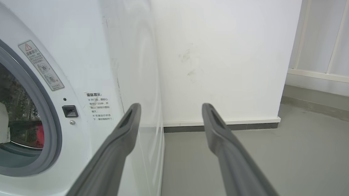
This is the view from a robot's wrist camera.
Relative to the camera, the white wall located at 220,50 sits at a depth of 31.2 inches.
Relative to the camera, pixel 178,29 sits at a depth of 29.9 inches.
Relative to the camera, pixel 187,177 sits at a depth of 26.7 inches.
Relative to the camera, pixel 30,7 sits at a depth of 7.0 inches.
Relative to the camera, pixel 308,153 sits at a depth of 29.9 inches.
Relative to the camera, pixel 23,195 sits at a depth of 14.2 inches.
